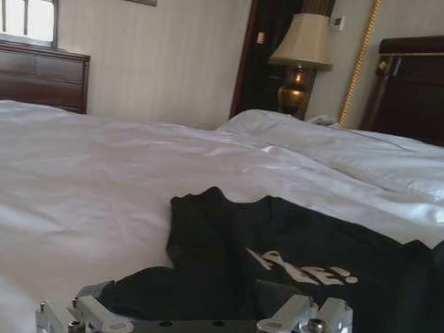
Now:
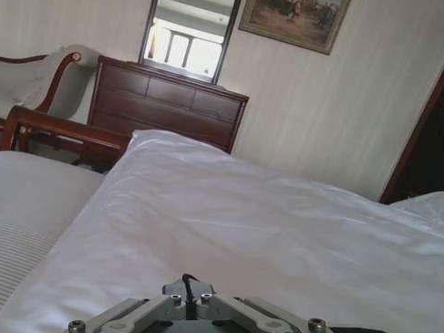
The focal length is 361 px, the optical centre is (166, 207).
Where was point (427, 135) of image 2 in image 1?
[249, 68]
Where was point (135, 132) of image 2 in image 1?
out of view
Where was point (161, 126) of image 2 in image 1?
[10, 98]
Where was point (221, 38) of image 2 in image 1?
out of view
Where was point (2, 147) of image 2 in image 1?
out of view
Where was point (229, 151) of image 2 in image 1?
[83, 111]
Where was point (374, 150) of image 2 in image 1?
[213, 89]
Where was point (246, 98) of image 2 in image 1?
[88, 58]
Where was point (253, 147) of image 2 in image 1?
[109, 103]
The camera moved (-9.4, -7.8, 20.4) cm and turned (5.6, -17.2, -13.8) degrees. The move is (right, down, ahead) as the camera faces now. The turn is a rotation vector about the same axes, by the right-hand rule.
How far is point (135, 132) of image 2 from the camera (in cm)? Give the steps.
Same point in image 1: out of view, so can't triangulate
Depth by eye ≈ 142.7 cm
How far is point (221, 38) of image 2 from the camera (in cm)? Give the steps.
Same point in image 1: out of view, so can't triangulate
Depth by eye ≈ 297.0 cm
